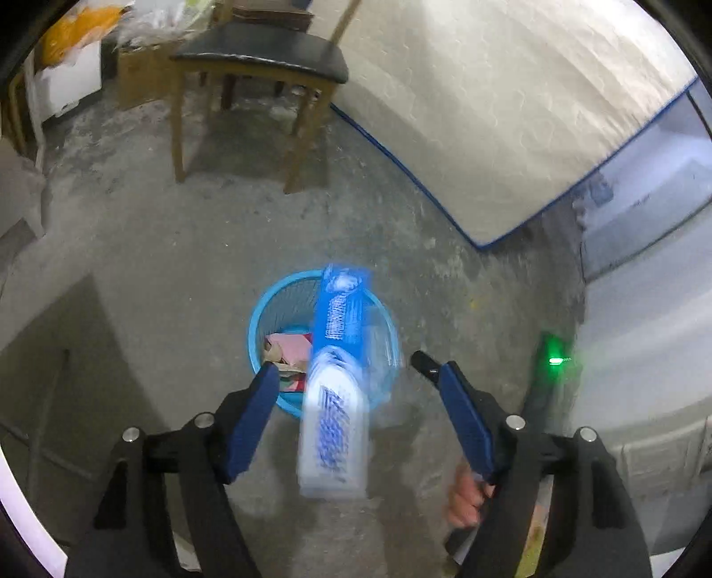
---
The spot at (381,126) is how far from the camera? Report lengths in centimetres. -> 96.6 cm.
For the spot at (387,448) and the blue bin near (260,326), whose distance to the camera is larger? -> The spot at (387,448).
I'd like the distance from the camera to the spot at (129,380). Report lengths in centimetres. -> 42.0 cm.
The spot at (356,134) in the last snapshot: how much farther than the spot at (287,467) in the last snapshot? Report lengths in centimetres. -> 52.0 cm.
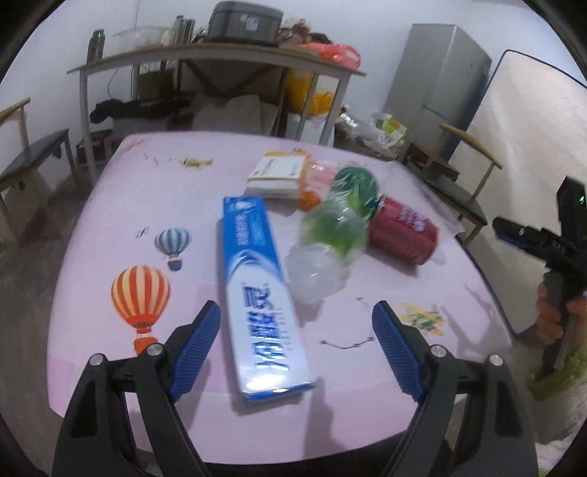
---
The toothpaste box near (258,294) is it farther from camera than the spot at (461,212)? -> Nope.
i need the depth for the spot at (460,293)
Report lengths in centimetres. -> 26.0 cm.
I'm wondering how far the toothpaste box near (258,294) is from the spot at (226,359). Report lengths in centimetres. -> 5.6 cm.
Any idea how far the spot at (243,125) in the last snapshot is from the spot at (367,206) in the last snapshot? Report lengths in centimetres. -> 116.7 cm.
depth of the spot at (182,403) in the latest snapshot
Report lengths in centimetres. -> 11.2 cm.
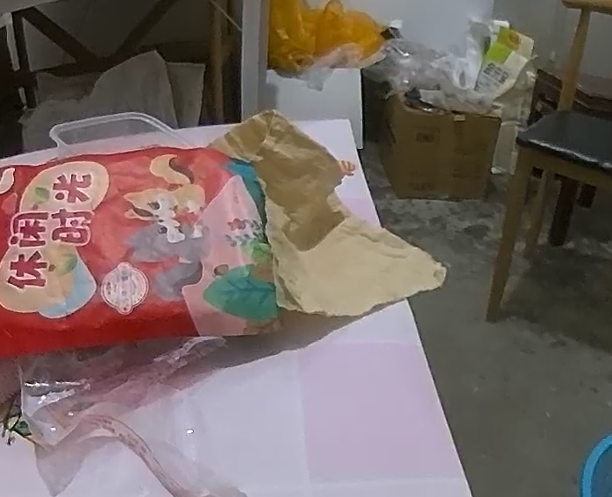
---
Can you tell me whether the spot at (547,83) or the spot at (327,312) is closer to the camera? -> The spot at (327,312).
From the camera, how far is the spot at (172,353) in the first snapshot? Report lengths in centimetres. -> 49.0 cm.
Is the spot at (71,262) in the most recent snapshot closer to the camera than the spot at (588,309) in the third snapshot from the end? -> Yep.
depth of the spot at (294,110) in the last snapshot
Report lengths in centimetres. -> 170.7 cm.
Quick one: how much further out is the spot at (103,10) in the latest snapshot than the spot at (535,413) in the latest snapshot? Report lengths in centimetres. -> 80.4 cm.
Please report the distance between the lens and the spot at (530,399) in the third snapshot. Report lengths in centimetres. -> 87.9 cm.
